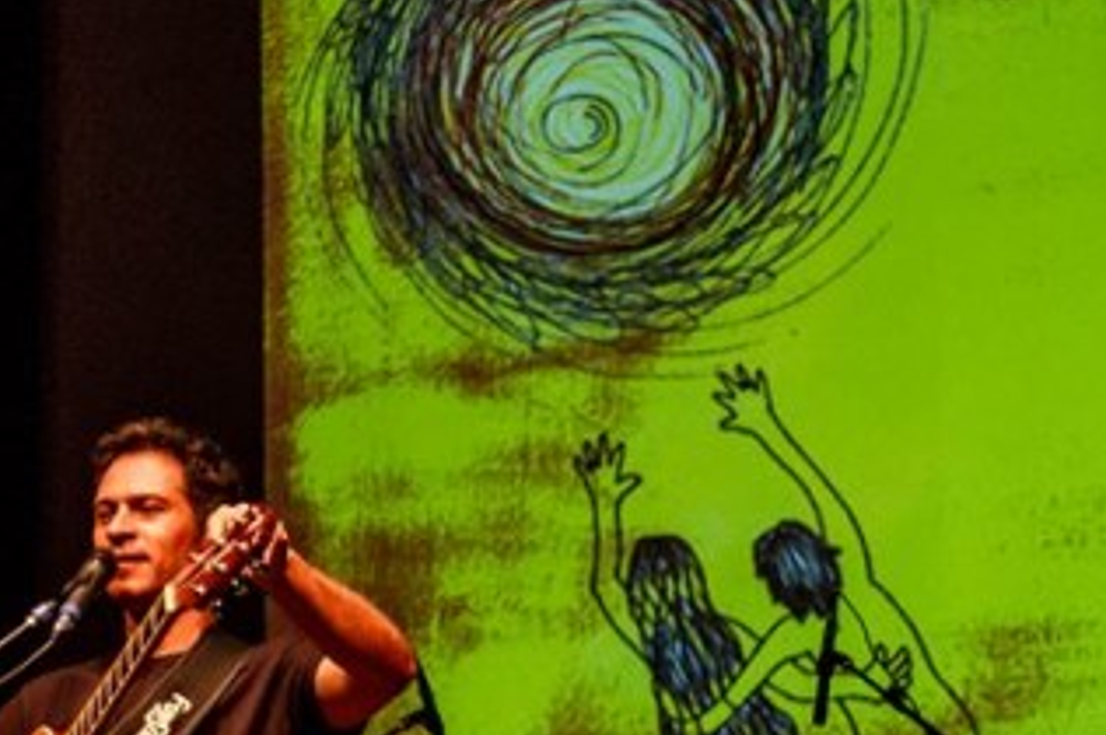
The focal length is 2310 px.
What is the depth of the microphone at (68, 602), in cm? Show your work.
Edges: (26, 631), (104, 556)
Real span parallel to the image plane ≈ 14.1 cm
Apparent span = √((104 - 26)² + (631 - 556)²) = 108 px
Depth = focal length × real span / apparent span = 2310 × 14.1 / 108 = 301.6 cm
